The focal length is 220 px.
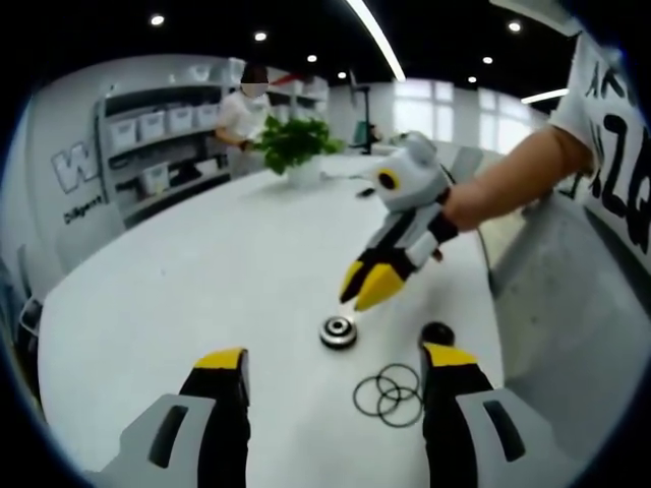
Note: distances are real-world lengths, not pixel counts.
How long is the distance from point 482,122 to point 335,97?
3.67 metres

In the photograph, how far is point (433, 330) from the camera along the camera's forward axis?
205 millimetres

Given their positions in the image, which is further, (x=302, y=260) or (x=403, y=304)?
(x=302, y=260)

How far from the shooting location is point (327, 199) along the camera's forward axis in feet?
2.24

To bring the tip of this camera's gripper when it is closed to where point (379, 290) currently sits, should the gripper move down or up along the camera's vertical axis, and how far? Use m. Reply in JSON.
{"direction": "up", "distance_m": 0.023}

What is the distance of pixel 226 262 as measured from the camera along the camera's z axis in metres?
0.38

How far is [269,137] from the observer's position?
70.6 centimetres

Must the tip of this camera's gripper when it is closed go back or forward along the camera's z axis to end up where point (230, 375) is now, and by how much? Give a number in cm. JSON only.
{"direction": "back", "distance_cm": 4.1}

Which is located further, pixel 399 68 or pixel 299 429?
pixel 399 68

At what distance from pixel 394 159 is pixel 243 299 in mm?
270

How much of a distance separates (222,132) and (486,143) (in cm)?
525.6

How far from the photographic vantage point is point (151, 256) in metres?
0.41

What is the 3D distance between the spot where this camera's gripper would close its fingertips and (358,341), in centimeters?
12.3

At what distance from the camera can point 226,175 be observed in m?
2.54

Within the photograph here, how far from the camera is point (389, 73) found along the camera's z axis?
3870mm

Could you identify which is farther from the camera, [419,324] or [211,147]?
[211,147]

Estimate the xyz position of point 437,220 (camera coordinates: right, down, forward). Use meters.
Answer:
(0.105, -0.029, 0.194)

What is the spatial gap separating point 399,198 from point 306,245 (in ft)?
0.78

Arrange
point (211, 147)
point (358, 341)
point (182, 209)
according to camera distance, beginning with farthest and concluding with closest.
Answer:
point (211, 147)
point (182, 209)
point (358, 341)

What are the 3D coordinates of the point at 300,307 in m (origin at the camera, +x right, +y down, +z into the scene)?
(-0.041, 0.077, 0.279)

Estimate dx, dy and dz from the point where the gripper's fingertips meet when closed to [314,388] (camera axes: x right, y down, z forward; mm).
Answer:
(-20, 76, 63)

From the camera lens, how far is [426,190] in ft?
0.66

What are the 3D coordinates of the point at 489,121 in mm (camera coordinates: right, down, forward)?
(3670, -2983, 3356)

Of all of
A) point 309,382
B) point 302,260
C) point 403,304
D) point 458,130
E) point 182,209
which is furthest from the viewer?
point 458,130

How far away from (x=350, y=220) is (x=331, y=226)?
2.26 inches

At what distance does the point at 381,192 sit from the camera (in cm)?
24.1

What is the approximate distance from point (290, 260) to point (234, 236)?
0.20 metres
